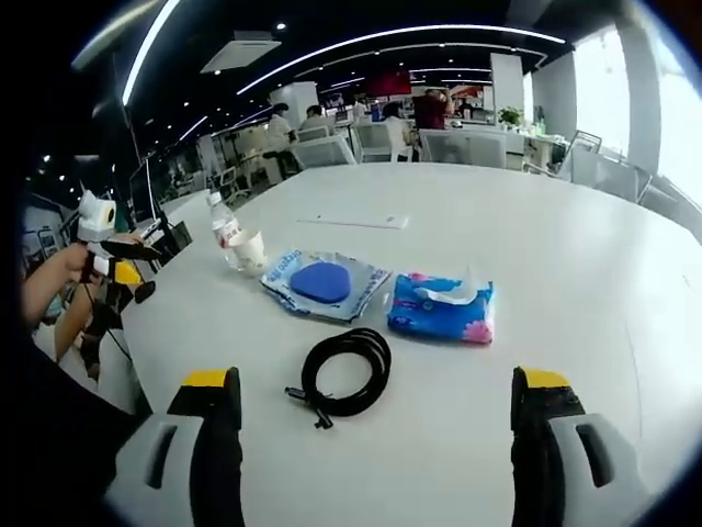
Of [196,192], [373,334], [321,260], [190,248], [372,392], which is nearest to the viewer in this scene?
[372,392]

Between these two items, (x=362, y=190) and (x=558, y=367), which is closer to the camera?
(x=558, y=367)

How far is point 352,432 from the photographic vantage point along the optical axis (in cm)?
19.9

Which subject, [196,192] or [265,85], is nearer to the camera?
[196,192]

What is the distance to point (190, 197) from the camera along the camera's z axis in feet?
5.673

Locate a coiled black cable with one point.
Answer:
(347, 371)

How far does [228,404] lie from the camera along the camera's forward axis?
67 millimetres

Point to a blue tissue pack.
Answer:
(441,307)

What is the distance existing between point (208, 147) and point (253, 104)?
143.8 cm

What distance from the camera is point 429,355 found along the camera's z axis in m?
0.259

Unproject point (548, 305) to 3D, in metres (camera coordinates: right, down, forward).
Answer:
(0.266, 0.056, 0.273)

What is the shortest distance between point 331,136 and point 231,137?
491.6 centimetres

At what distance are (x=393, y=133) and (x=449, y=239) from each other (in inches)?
88.67

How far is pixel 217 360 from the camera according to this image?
11.12 inches

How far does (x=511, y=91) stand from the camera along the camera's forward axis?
3054 mm

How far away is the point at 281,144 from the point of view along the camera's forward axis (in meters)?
3.101

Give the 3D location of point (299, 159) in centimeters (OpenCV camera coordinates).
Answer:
(-43.8, -66.0, 126.2)

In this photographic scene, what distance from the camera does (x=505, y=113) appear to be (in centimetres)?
223.6

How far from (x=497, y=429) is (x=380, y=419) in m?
0.126
